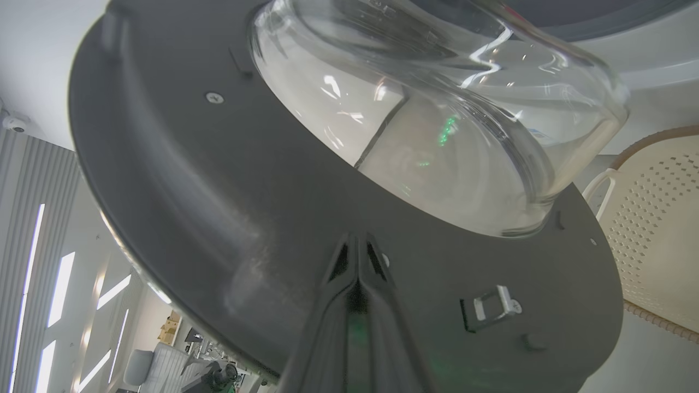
From the lens, the spot at column 639, row 123 is about 379 mm away.
Of the spot at column 642, row 304 and the spot at column 609, row 40, the one farther from the camera is the spot at column 642, row 304.
The depth at the spot at column 638, row 87 is 308 mm.
Looking through the camera, the spot at column 583, row 33 is about 284 mm away.
